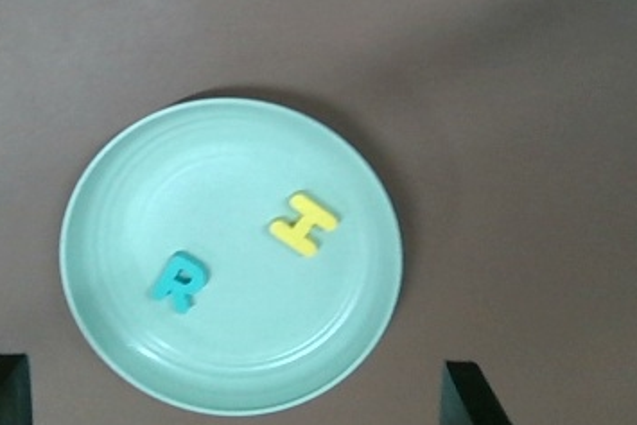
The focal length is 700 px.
1. How wide must the gripper open to fit around the mint green plate @ (194, 180)?
20 cm
